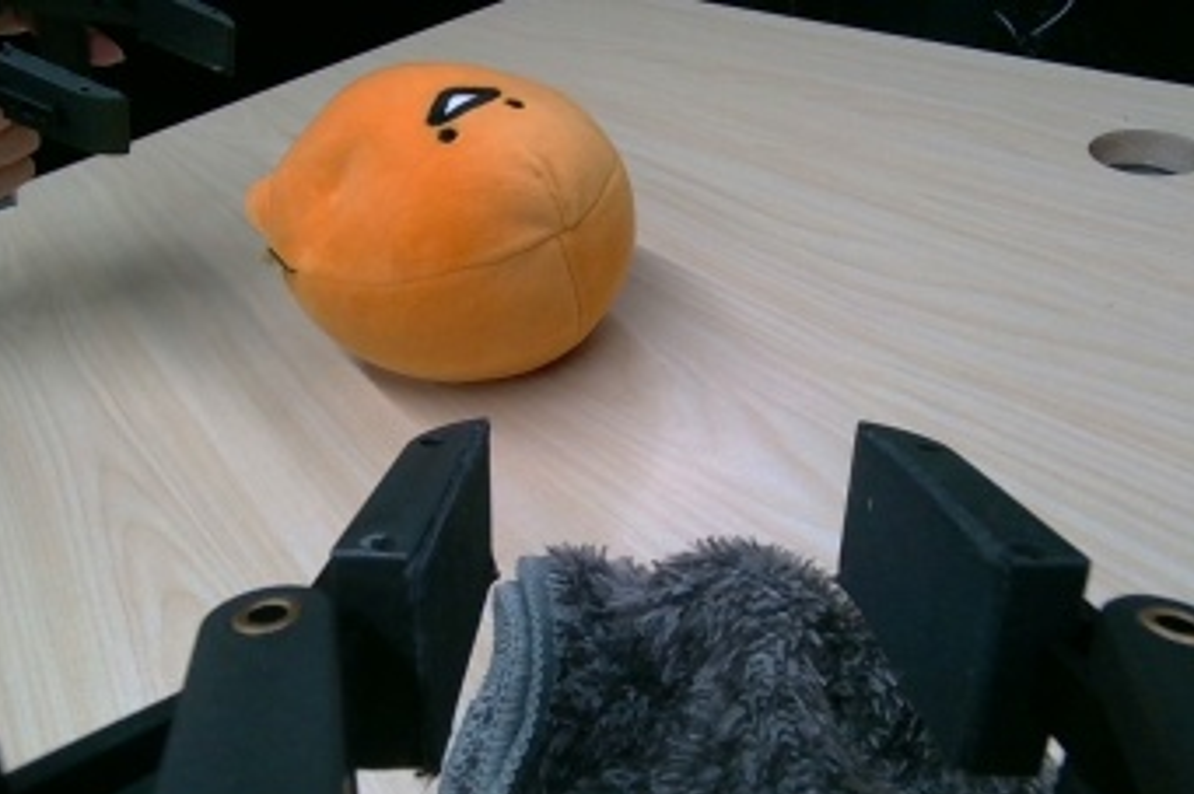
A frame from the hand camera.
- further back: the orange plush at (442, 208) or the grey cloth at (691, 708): The orange plush.
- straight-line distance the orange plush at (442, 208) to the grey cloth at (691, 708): 16.8 centimeters.
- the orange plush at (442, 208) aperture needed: 11.7 centimeters.
